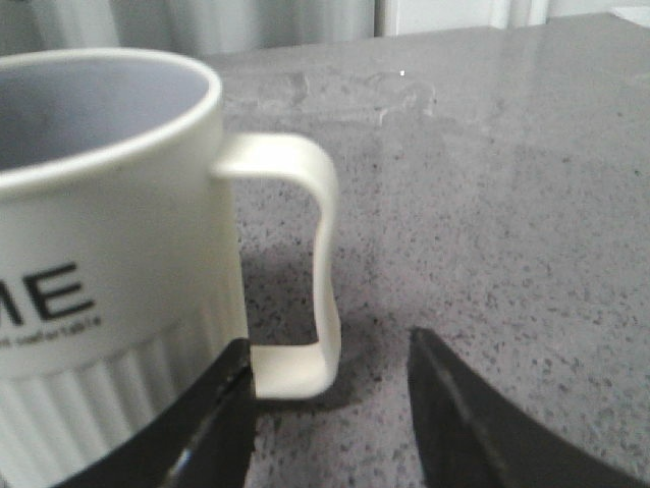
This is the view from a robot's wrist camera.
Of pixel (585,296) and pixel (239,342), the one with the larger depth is pixel (585,296).
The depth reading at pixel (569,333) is 0.19m.
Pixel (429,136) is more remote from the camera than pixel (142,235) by 0.24m.
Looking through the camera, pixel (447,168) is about 0.30m away.
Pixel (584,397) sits 0.16m from the camera.
